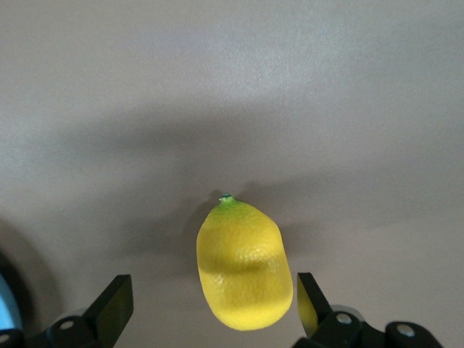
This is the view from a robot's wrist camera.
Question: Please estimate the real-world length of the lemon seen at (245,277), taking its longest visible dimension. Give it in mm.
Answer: 89

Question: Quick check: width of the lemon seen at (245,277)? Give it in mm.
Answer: 55

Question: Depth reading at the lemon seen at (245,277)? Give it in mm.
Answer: 160

